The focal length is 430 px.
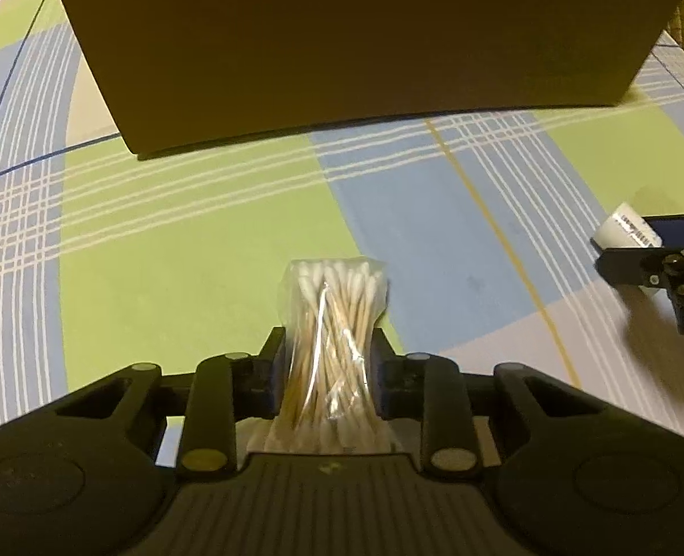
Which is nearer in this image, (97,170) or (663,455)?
(663,455)

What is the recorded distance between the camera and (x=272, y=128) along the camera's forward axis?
21.9 centimetres

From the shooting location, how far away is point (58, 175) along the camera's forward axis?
0.208 metres

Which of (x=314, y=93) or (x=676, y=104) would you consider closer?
(x=314, y=93)

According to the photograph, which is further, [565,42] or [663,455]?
[565,42]

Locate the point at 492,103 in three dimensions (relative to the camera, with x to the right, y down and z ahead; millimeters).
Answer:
(93, -105, 236)

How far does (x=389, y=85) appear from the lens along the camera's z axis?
0.681 ft

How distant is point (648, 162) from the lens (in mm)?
238

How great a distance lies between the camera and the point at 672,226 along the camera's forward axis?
0.598 feet

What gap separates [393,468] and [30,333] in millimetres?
192

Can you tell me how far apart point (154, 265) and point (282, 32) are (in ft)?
0.401

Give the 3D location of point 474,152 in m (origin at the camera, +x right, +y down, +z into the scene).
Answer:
(0.076, -0.070, 0.229)

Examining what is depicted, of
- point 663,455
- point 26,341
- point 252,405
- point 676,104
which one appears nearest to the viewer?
point 663,455

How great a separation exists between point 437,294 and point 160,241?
5.26 inches

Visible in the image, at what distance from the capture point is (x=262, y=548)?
47mm

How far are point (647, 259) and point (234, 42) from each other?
0.204 metres

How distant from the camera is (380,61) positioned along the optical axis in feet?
0.626

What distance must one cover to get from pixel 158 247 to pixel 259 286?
0.056 m

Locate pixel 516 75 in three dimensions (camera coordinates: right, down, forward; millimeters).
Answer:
(103, -116, 215)

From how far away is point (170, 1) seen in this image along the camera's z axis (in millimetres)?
134

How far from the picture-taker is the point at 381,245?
20.1 centimetres

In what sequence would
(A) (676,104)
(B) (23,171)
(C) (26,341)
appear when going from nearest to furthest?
(C) (26,341) → (B) (23,171) → (A) (676,104)
